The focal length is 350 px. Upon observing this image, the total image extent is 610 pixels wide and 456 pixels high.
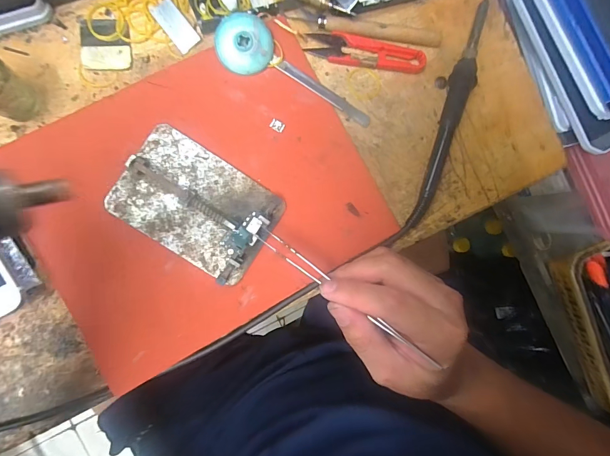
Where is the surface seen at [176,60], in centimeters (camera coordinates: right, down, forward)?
(-10.2, -13.3, 27.9)

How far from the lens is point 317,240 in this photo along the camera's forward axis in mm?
284

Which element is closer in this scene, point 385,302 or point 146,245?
point 385,302

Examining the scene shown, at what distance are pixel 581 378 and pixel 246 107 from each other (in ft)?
1.934

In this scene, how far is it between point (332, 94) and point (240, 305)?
190 millimetres

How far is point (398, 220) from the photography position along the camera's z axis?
0.986 feet

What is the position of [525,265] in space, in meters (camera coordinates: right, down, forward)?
(0.318, 0.055, 0.504)

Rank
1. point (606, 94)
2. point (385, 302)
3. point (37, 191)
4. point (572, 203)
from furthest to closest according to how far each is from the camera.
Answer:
1. point (572, 203)
2. point (606, 94)
3. point (385, 302)
4. point (37, 191)

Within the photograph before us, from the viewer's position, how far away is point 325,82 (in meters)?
0.294

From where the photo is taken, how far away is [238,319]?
0.278 metres

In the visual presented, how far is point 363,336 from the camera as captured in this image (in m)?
0.230

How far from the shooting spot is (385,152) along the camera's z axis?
30.1cm

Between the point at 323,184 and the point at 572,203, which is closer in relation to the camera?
the point at 323,184

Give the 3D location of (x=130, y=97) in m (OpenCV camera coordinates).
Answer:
(-0.136, -0.102, 0.274)

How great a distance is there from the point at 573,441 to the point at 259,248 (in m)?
0.284

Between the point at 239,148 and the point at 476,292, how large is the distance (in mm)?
682

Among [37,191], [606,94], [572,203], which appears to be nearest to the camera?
[37,191]

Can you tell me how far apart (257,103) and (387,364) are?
0.219m

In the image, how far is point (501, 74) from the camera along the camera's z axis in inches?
12.19

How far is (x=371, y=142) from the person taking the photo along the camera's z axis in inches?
11.79

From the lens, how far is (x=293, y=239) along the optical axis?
28.1 cm

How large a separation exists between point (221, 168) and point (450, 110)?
0.198 m

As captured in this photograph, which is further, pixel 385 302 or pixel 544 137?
pixel 544 137
